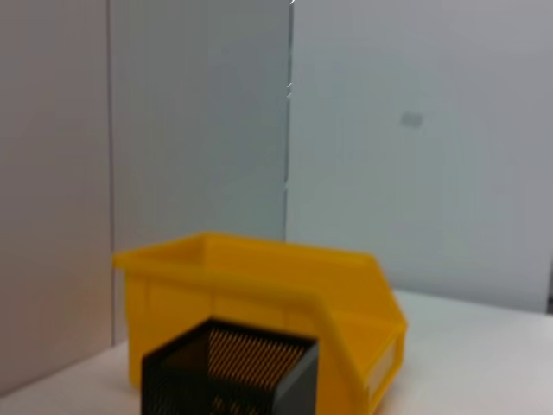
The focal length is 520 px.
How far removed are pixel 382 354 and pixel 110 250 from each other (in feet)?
0.925

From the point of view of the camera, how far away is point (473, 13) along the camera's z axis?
29.07 inches

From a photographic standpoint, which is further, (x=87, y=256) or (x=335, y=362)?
(x=87, y=256)

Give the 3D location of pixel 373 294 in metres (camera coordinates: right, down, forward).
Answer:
(0.093, 0.076, 0.474)

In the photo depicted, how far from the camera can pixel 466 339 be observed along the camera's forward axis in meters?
0.607

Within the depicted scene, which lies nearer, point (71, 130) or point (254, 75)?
point (71, 130)

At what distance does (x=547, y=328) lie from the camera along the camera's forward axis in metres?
0.652

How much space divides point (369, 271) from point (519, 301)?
405mm

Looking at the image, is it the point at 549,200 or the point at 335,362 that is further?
the point at 549,200

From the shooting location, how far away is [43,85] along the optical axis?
0.442m

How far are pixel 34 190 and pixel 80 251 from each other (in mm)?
76

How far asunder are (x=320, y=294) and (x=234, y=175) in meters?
0.391

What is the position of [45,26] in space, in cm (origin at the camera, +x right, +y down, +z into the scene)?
(-18.6, -15.2, 44.0)

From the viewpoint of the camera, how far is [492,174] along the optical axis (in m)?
0.756

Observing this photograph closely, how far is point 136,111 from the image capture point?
54.2 centimetres

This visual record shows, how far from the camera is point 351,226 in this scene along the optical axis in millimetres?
845

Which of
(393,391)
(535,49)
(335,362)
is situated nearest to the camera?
(335,362)

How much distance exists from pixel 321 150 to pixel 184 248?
40.0 centimetres

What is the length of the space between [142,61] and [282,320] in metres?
0.320

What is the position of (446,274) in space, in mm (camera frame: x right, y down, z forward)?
(265, 97, 798)

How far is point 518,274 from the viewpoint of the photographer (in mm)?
761

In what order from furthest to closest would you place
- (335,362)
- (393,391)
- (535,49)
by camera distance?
(535,49), (393,391), (335,362)

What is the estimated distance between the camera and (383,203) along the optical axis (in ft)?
2.692
